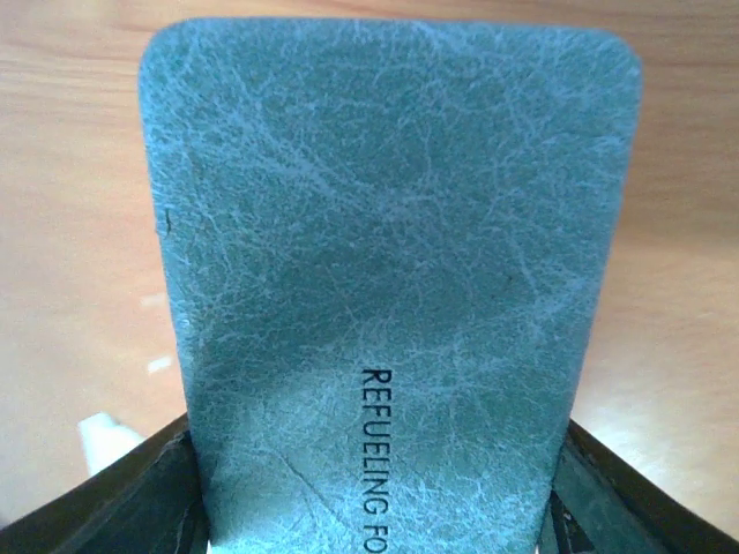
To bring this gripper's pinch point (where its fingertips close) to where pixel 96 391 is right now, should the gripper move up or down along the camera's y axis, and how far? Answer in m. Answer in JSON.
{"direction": "down", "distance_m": 0.047}

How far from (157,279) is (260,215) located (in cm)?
19.6

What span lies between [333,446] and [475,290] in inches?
1.39

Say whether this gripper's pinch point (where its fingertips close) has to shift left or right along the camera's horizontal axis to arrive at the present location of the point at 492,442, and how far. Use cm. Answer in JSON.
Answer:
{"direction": "right", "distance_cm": 1.9}

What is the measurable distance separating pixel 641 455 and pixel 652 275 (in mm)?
56

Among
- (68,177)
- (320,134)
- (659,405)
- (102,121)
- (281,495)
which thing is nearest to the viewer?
(320,134)

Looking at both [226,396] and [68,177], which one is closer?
[226,396]

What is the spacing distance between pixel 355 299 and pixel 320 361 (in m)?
0.012

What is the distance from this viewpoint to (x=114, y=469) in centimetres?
6.4

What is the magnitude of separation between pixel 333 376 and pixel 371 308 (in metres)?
0.013

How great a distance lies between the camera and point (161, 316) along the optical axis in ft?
0.786

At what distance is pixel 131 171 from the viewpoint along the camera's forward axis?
0.720ft

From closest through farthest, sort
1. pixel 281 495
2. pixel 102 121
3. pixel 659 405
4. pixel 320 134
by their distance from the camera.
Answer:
pixel 320 134 < pixel 281 495 < pixel 659 405 < pixel 102 121

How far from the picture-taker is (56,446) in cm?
36.4

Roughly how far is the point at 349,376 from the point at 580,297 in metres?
0.036

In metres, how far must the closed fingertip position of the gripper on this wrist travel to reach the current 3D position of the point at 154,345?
0.197

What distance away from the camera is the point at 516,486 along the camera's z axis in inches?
3.06

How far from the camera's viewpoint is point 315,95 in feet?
0.182

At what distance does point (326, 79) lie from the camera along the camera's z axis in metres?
0.055

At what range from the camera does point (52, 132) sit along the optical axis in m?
0.246

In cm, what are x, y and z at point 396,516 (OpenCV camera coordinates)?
(0.5, 4.4, 8.1)

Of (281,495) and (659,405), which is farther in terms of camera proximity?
(659,405)

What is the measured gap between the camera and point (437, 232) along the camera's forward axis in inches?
2.42

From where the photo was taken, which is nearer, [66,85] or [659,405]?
[659,405]

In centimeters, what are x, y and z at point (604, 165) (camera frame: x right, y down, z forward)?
(3.1, -1.4, 5.8)

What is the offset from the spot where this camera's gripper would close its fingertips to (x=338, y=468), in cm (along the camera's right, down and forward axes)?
(-0.7, 0.0, -1.9)

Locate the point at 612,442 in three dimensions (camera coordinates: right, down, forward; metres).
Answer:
(0.074, 0.051, 0.136)
